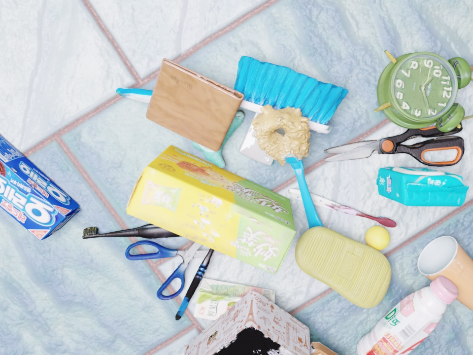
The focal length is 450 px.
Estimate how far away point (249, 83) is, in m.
0.613
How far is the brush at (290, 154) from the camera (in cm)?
66.8
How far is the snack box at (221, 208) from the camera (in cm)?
63.7
